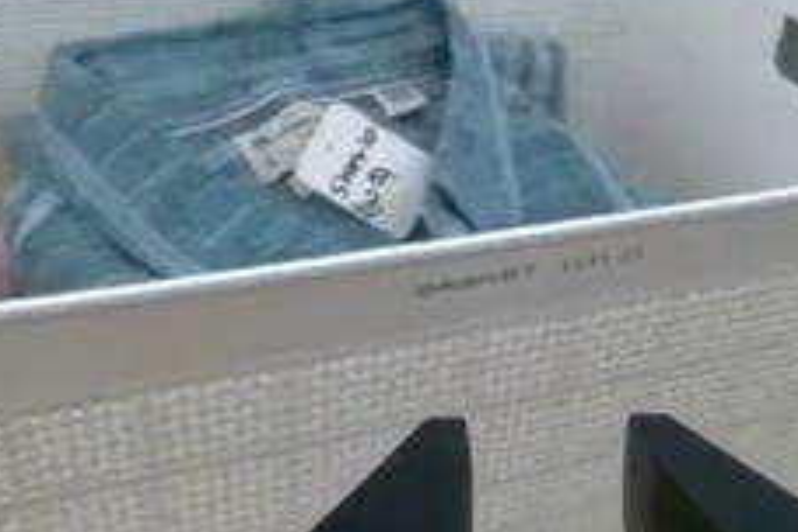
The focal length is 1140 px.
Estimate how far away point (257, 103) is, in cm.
44.4
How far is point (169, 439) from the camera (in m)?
0.235
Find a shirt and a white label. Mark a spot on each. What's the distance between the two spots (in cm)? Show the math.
Shirt: at (138, 204), depth ~ 38.0 cm
White label: at (365, 169), depth ~ 42.3 cm
Gap in the image plane ~ 7.5 cm
Depth gap = 42.3 - 38.0 = 4.3 cm
Distance = sqrt(gap in the image plane**2 + depth gap**2) = sqrt(7.5**2 + 4.3**2) = 8.6 cm
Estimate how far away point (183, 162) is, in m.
0.395
